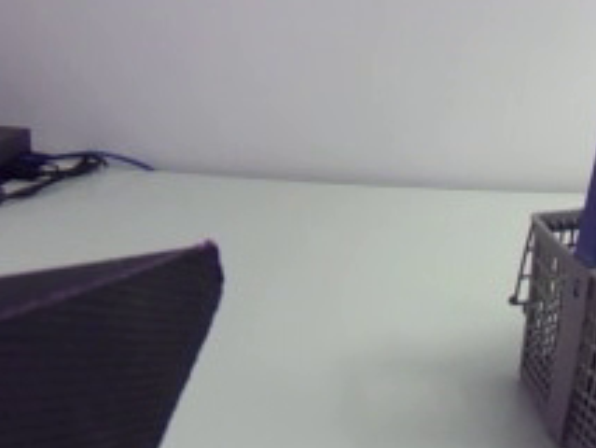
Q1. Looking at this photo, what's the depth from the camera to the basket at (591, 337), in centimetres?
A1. 29.2 cm

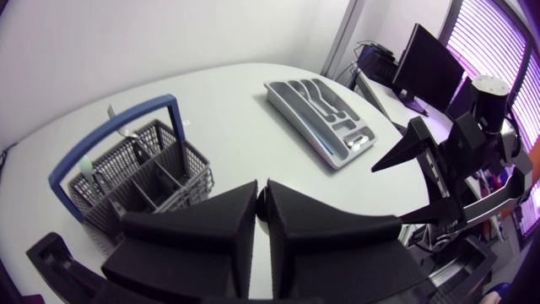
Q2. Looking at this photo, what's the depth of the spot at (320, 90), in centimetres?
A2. 75.9 cm

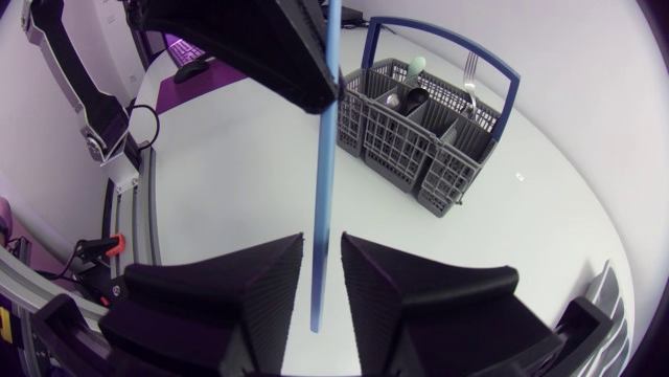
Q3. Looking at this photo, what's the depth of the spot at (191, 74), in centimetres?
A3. 60.4 cm

